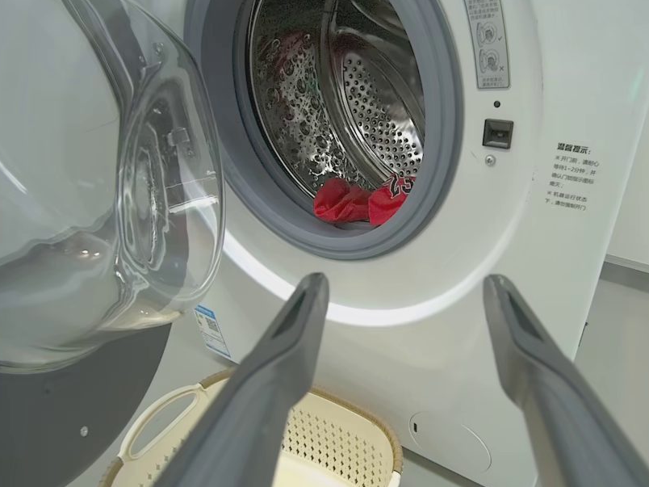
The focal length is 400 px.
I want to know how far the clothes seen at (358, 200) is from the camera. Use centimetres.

52.4

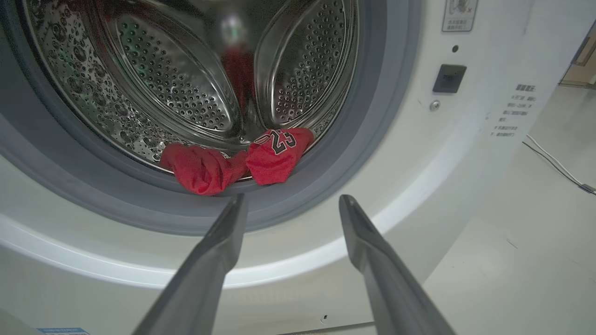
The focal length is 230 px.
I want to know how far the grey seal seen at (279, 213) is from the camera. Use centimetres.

25.2

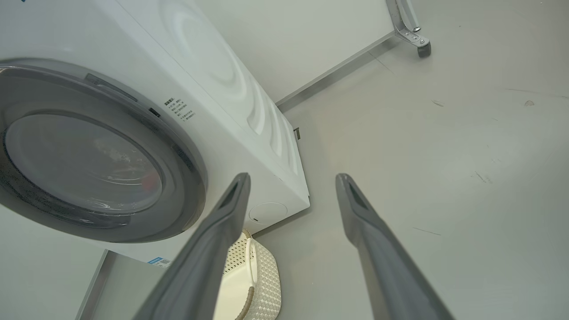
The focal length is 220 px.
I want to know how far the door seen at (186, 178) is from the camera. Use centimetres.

43.6

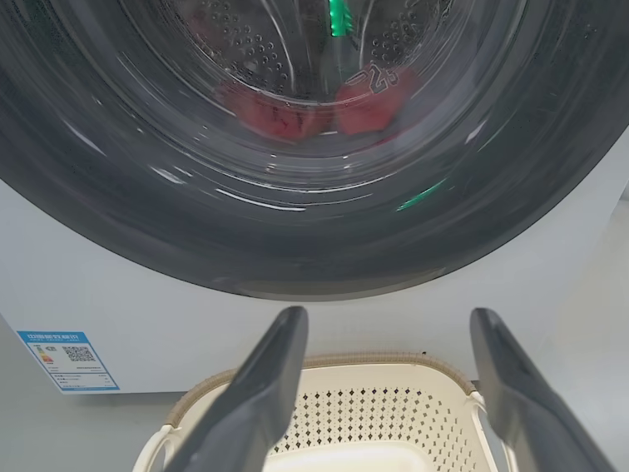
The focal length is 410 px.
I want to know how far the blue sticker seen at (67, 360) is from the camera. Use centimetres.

46.5

